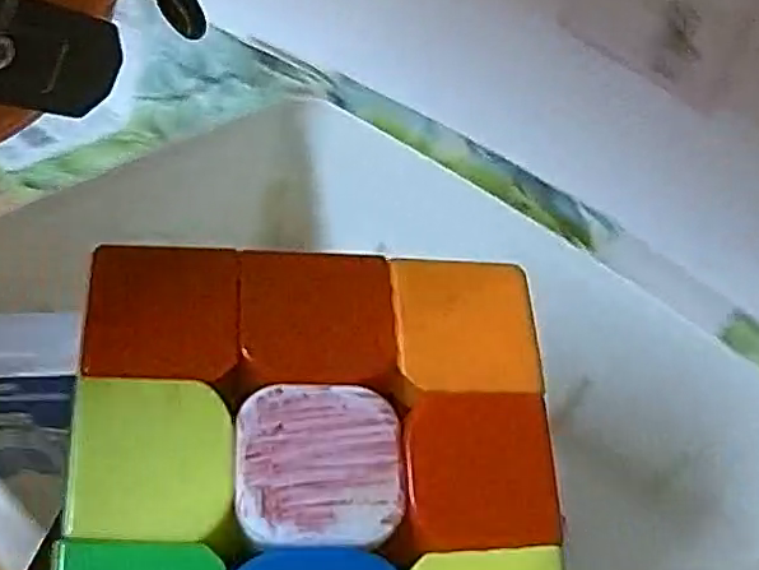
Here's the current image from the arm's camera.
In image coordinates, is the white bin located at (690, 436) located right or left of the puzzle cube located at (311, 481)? right
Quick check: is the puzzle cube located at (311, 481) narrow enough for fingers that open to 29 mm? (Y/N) Y
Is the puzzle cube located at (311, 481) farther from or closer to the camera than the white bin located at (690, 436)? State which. closer
